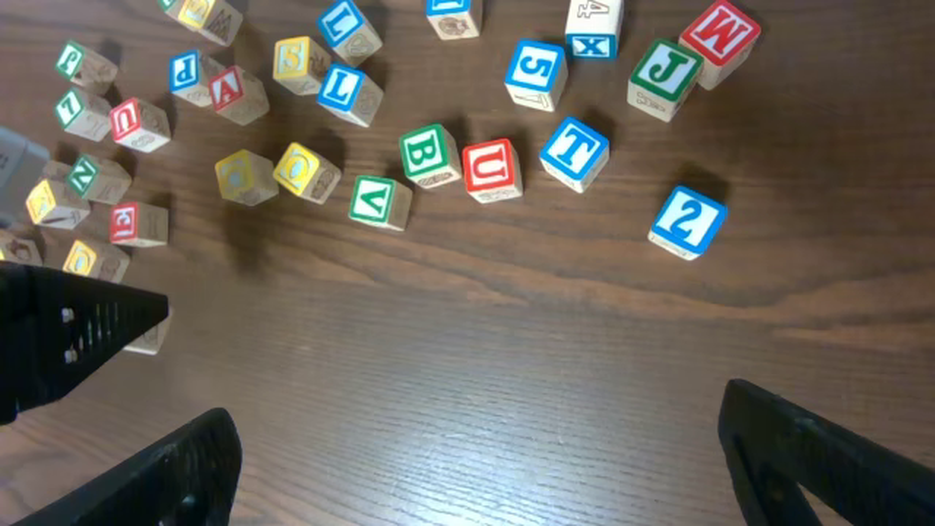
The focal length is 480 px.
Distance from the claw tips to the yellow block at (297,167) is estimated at 28.3 centimetres.
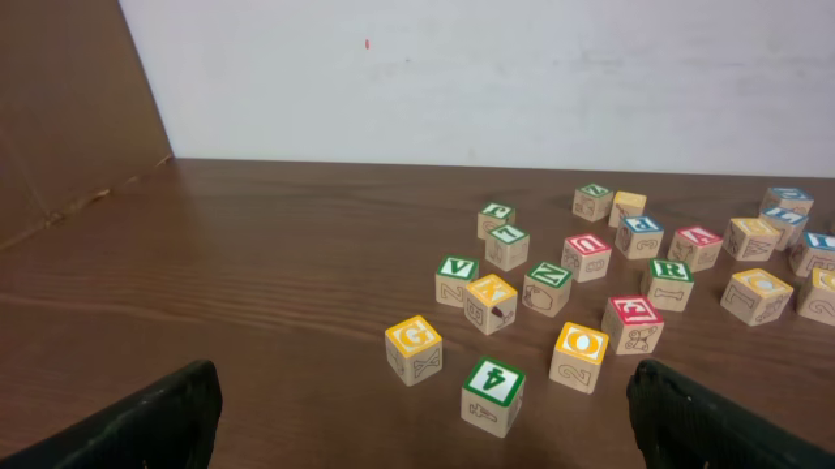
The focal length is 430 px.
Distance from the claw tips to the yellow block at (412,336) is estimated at 19.8 centimetres.
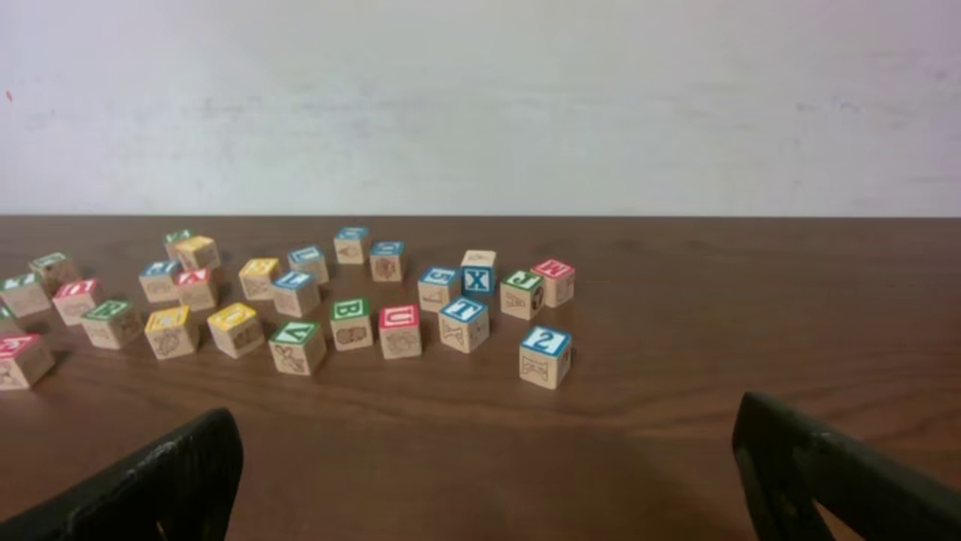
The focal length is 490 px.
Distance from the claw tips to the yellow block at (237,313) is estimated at 36.5 centimetres.
